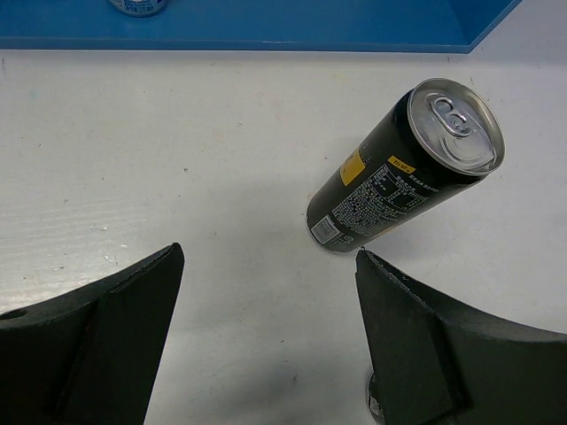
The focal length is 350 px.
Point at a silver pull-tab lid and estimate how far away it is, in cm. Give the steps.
Position in the image: (454, 124)
Edge pixels: (417, 87), (495, 166)
Size in the image = √((495 − 417)² + (166 − 87)²) = 111 px
True size ≈ 5.3 cm
Distance = focal length × true size / size in the image = 350 × 5.3 / 111 = 16.7 cm
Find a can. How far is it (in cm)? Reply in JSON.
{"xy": [438, 143], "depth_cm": 15.9}
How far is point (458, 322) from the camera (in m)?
0.073
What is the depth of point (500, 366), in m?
0.052
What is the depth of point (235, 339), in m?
0.247
